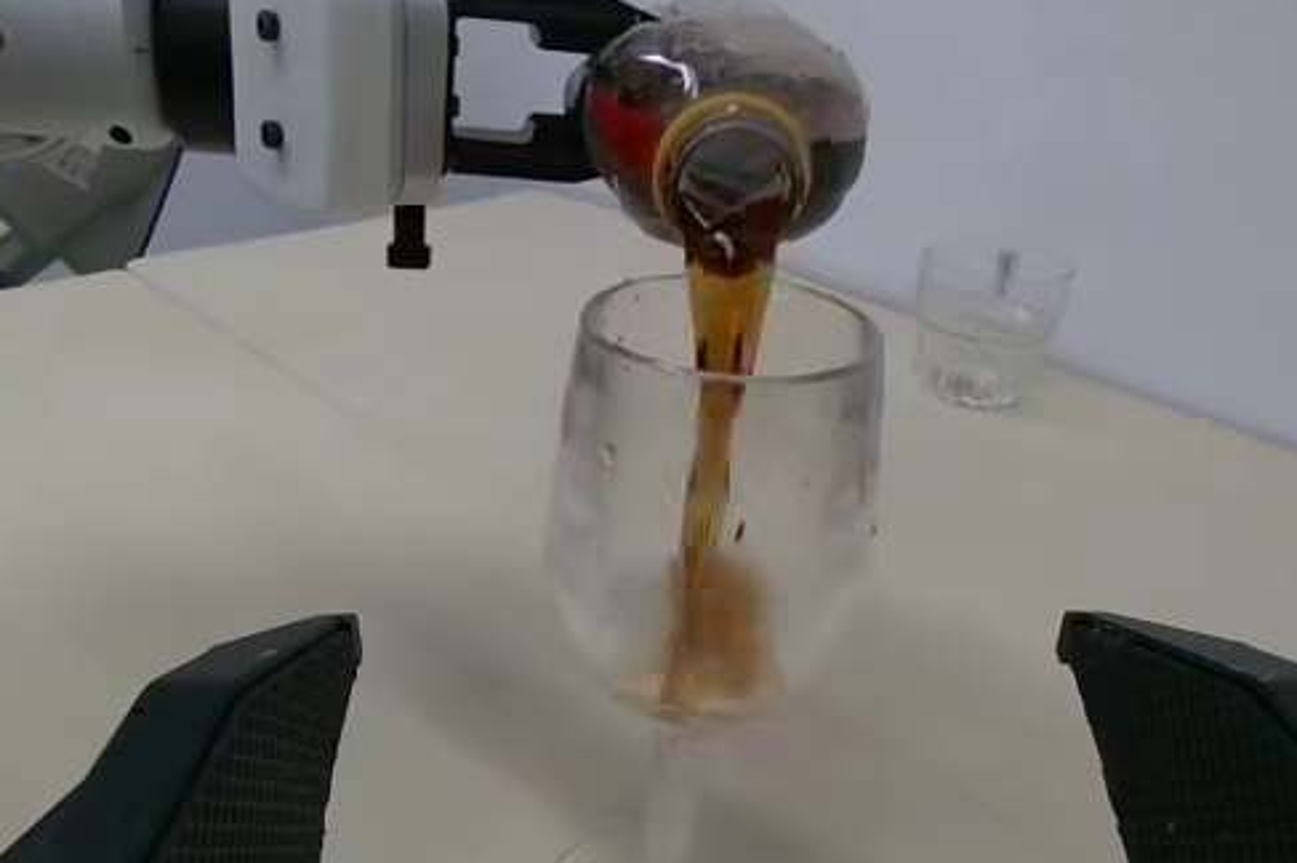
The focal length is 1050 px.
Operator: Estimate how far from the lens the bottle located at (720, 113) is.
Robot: Seen from the camera, the bottle located at (720, 113) lies at a depth of 20.1 cm.
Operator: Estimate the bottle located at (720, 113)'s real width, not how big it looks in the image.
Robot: Side to side, the width of the bottle located at (720, 113) is about 5.2 cm.
